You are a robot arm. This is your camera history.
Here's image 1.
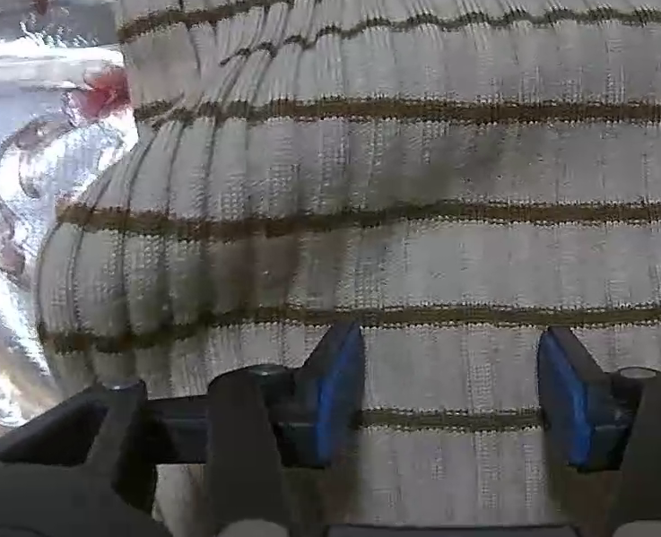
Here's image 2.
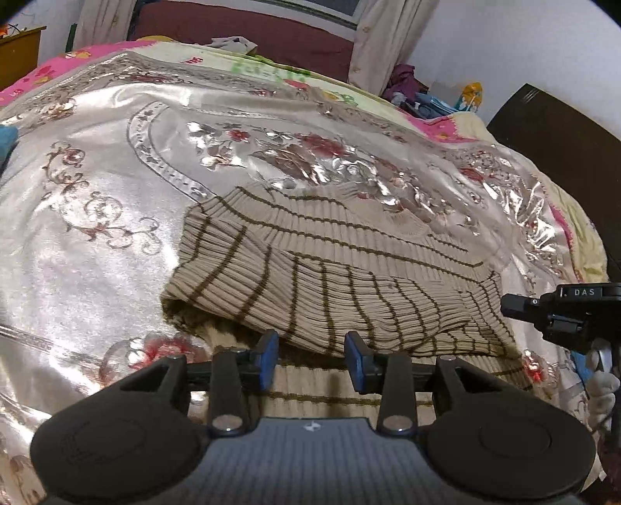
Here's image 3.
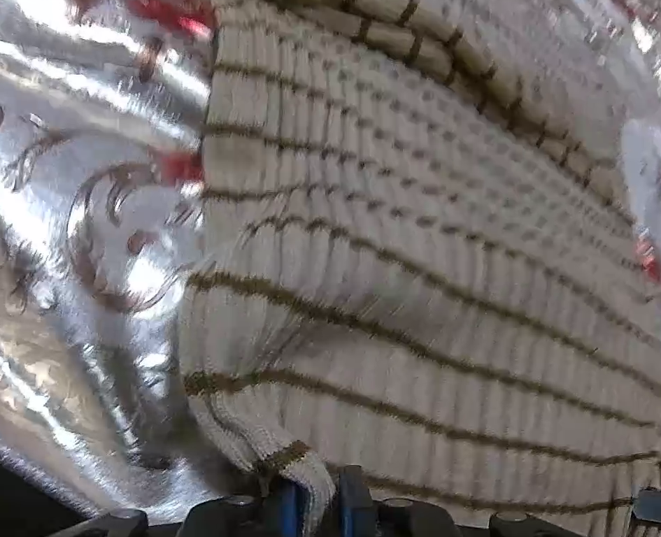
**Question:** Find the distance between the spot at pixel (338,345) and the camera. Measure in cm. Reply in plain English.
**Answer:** The distance between the camera and the spot at pixel (338,345) comes out to 17.8 centimetres.

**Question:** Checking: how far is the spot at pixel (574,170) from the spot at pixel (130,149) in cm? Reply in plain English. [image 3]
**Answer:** The segment joining the spot at pixel (574,170) and the spot at pixel (130,149) has a length of 30.4 centimetres.

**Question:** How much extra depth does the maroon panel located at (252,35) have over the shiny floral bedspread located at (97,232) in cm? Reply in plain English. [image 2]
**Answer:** The difference in camera distance, the maroon panel located at (252,35) minus the shiny floral bedspread located at (97,232), is 124.9 centimetres.

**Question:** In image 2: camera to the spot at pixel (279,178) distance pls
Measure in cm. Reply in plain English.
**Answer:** From where the picture was taken, the spot at pixel (279,178) is about 34.4 centimetres away.

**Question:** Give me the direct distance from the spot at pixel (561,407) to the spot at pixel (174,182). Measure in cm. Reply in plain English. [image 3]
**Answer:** The actual distance between the spot at pixel (561,407) and the spot at pixel (174,182) is close to 20.0 centimetres.

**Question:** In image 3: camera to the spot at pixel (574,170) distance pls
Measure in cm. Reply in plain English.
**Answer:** The z-distance from the camera to the spot at pixel (574,170) is 34.6 centimetres.

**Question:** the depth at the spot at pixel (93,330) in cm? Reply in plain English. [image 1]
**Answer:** From the lens, the spot at pixel (93,330) is about 14.2 centimetres away.

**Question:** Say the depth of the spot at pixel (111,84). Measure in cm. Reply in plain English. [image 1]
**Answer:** The distance from the camera to the spot at pixel (111,84) is 18.0 centimetres.

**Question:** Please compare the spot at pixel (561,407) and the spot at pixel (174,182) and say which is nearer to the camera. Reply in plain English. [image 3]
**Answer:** Weighing the spot at pixel (561,407) against the spot at pixel (174,182) for camera distance, the nearer is the spot at pixel (174,182).

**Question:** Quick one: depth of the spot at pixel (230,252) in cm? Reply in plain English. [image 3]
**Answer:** From the lens, the spot at pixel (230,252) is about 15.3 centimetres away.

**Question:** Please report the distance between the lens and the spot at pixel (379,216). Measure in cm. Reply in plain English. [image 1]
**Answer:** Seen from the camera, the spot at pixel (379,216) lies at a depth of 16.0 centimetres.

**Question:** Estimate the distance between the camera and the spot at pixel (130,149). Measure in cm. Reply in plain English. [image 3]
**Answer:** The picture puts the spot at pixel (130,149) at a depth of 16.6 centimetres.

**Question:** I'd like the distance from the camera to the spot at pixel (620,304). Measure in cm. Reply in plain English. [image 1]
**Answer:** The scene depth at the spot at pixel (620,304) is 15.8 centimetres.

